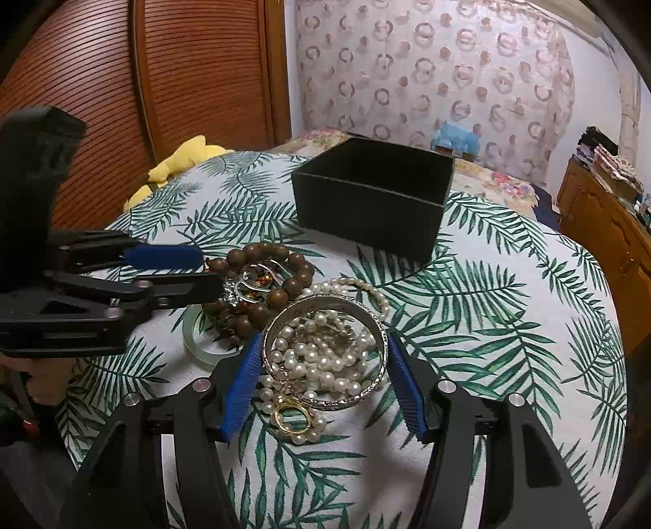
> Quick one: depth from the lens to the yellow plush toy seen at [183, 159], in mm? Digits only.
587
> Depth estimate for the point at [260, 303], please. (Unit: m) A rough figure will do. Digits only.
0.15
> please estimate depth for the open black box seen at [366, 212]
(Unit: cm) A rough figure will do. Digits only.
19
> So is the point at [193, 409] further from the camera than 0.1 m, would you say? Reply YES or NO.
NO
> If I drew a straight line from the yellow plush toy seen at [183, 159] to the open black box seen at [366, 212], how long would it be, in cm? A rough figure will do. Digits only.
66
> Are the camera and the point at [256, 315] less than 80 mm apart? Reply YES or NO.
NO
